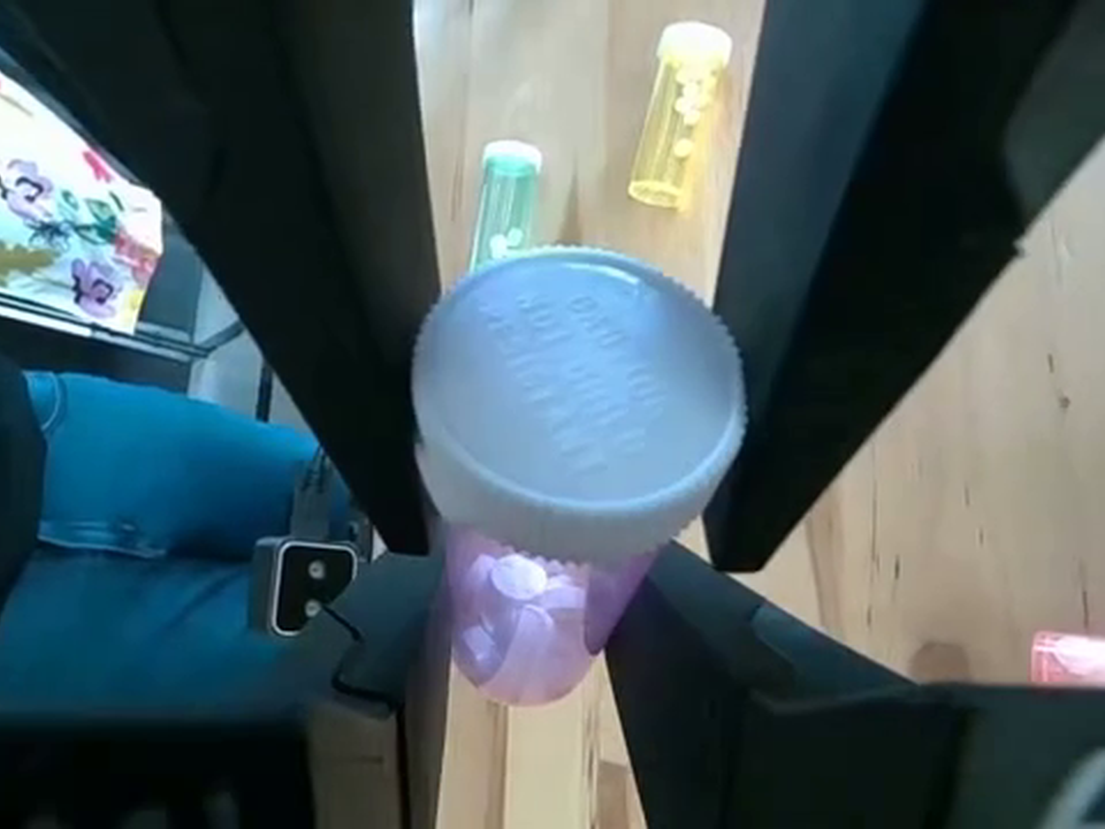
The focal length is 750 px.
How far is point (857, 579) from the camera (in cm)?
22.3
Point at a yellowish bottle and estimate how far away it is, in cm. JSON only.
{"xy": [696, 47], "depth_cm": 27.9}
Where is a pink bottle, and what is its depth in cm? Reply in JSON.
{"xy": [576, 378], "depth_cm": 5.9}
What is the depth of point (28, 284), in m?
1.989
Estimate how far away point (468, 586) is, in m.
0.083
